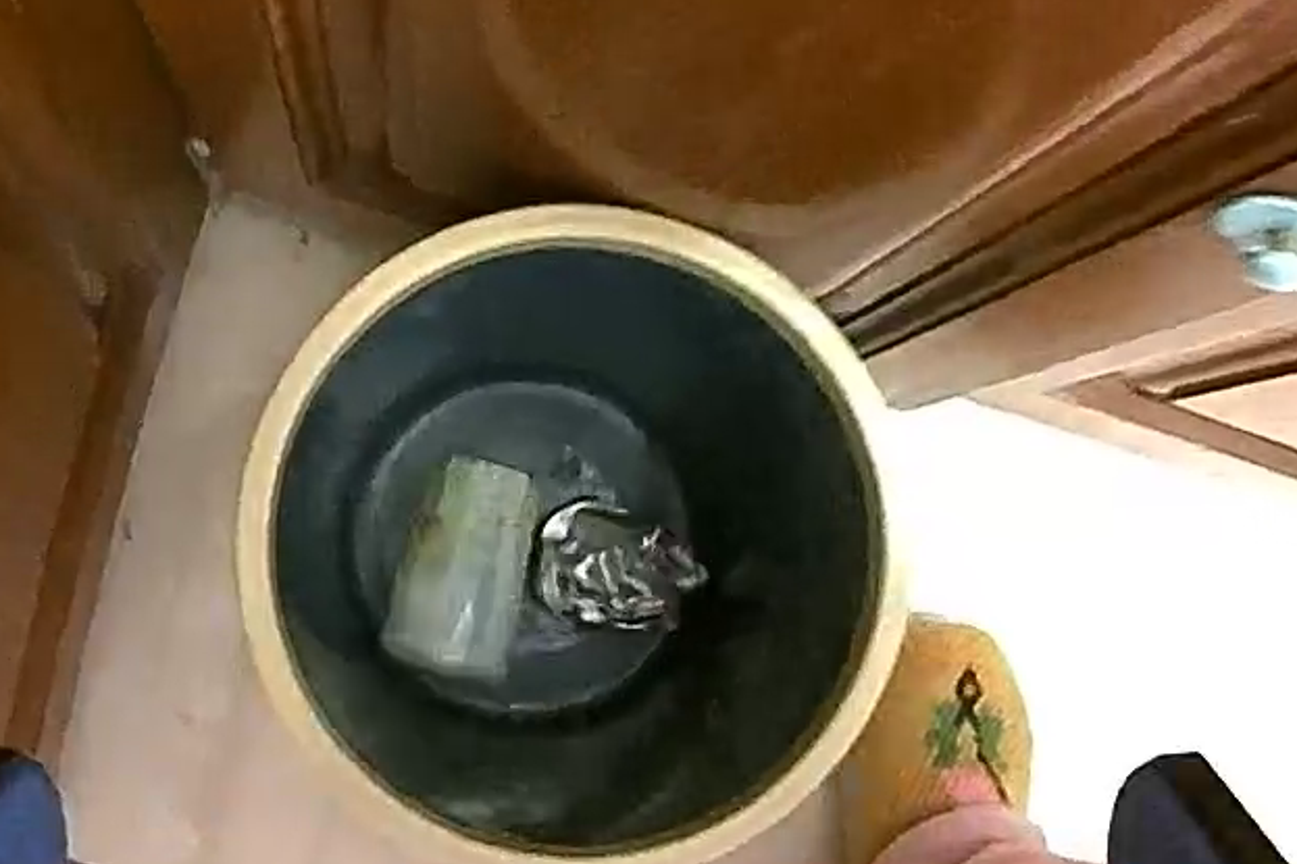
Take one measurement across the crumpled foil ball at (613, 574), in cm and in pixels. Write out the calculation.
Actual size ≈ 7.8 cm
Opposite edges: (536, 545), (684, 601)
Size in the image = √((684 - 536)² + (601 - 545)²) = 158 px
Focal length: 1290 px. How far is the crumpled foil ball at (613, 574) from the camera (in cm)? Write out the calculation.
Depth = focal length · actual size / size in the image = 1290 · 7.8 / 158 = 63.7 cm
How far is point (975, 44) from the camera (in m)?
0.287
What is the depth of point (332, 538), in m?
0.570
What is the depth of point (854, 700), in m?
0.442
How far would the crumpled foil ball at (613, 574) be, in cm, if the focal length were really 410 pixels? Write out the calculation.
Depth = focal length · actual size / size in the image = 410 · 7.8 / 158 = 20.2 cm
